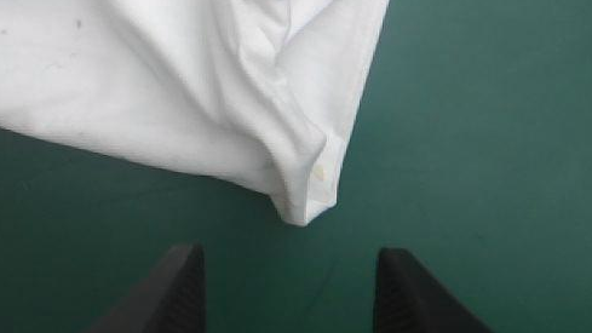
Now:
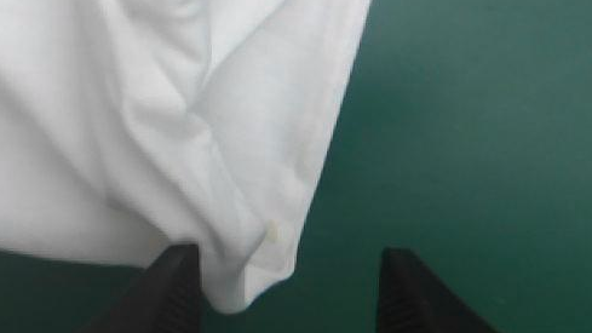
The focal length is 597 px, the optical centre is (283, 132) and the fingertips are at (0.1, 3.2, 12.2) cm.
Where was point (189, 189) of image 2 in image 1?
[278, 106]
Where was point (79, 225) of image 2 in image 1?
[203, 146]
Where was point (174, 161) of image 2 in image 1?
[269, 88]
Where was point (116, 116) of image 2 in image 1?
[234, 58]
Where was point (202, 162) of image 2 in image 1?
[284, 95]
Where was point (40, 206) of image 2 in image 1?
[178, 135]
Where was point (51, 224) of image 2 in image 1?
[185, 146]
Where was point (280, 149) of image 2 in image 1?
[323, 115]
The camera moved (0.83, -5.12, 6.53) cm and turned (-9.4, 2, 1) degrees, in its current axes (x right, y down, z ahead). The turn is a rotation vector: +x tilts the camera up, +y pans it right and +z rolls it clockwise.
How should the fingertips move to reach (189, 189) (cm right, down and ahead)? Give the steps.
Match in image 1: (278, 106)
Lens distortion: small
With the camera's turn undone = (278, 106) rotated by (9.4, -2, -1) degrees = (255, 6)
Disparity in y = 6 − 189 = -183 px
Pixels from centre = 6 − 132 = -126 px
Depth = (focal length × move down − pixels from centre × move ahead) / disparity = (597 × (-5.12) − (-126) × 6.53) / (-183) = (-3056.64 − (-822.78)) / (-183) = -2233.86 / (-183) = 12.2 cm
Right of the camera = (x − centre x) × depth / focal length = (189 − 283) × 12.2 / 597 = -1.9 cm
Down from the camera = (y − centre y) × depth / focal length = (189 − 132) × 12.2 / 597 = 1.2 cm
Offset = (right, down, depth) − fingertips = (-1.9, 1.2, 12.2) − (0.1, 3.2, 12.2) = (-2.0, -2.0, 0.0) cm
Between the fingers? no
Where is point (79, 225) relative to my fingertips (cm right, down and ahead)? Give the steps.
Match in image 1: (203, 146)
Lens distortion: small
With the camera's turn undone = (203, 146) rotated by (9.4, -2, -1) degrees = (180, 49)
Disparity in y = 49 − 225 = -176 px
Pixels from centre = 49 − 132 = -83 px
Depth = (focal length × move down − pixels from centre × move ahead) / disparity = (597 × (-5.12) − (-83) × 6.53) / (-176) = (-3056.64 − (-541.99)) / (-176) = -2514.65 / (-176) = 14.3 cm
Right of the camera = (x − centre x) × depth / focal length = (79 − 283) × 14.3 / 597 = -4.9 cm
Down from the camera = (y − centre y) × depth / focal length = (225 − 132) × 14.3 / 597 = 2.2 cm
Offset = (right, down, depth) − fingertips = (-4.9, 2.2, 14.3) − (0.1, 3.2, 12.2) = (-5.0, -1.0, 2.1) cm
Between the fingers? no
